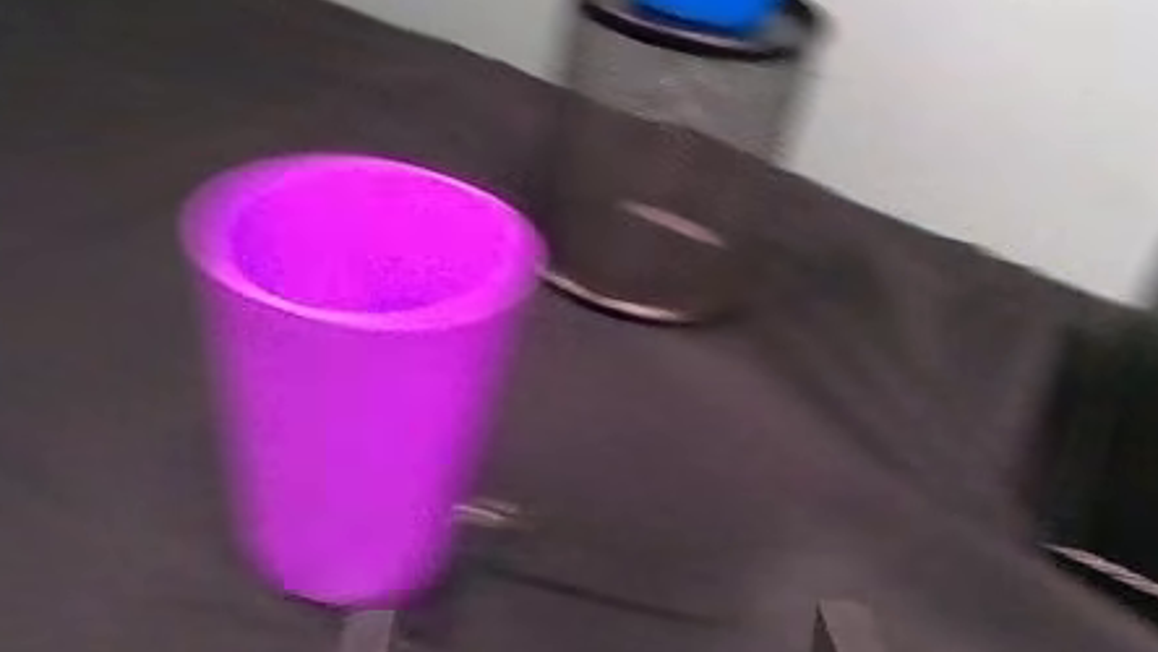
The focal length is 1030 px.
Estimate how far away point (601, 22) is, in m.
0.30
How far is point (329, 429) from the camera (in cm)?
19.0
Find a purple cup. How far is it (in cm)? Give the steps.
Position in the image: (363, 282)
Opposite edges: (257, 566), (388, 161)
Size in pixels = sqrt((388 - 257)^2 + (566 - 161)^2) = 426 px
Actual size ≈ 9.4 cm
Depth = focal length * actual size / size in pixels = 1030 * 9.4 / 426 = 22.7 cm
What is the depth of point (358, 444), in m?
0.19
